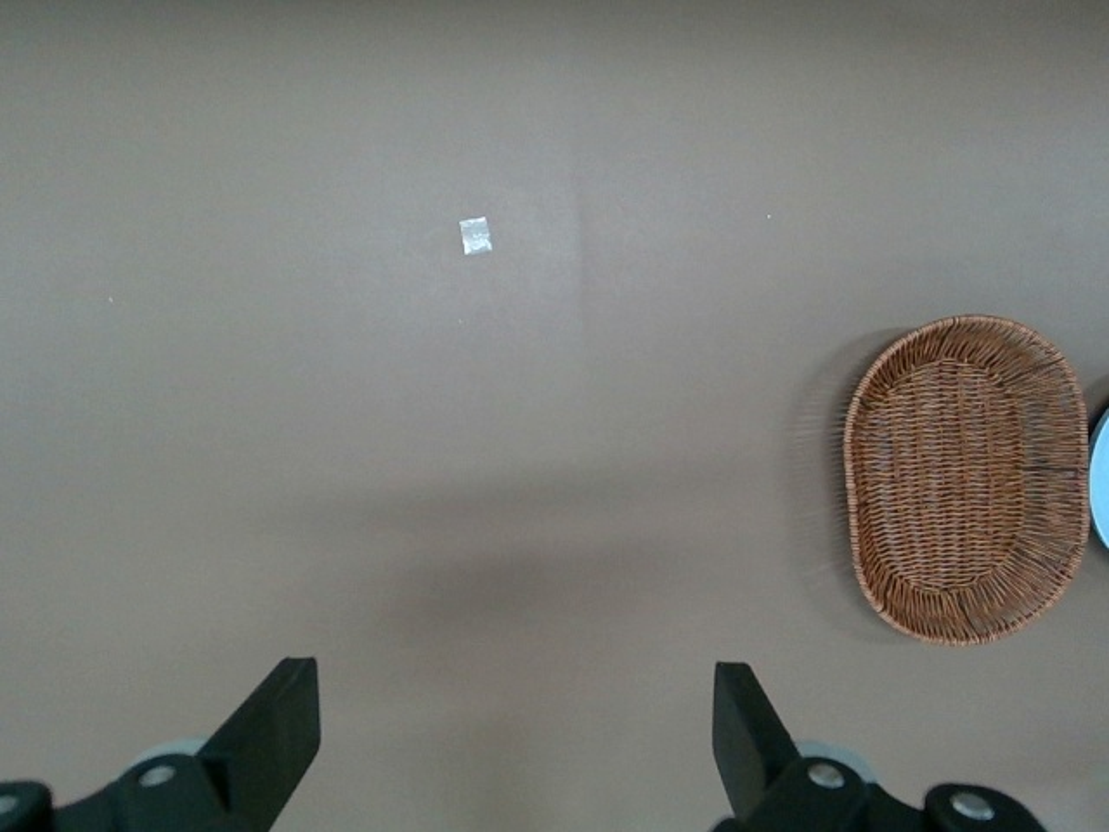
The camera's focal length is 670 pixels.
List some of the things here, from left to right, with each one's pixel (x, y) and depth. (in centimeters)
1. small silver tape piece: [475, 234], 58.8 cm
2. brown wicker basket: [966, 441], 63.3 cm

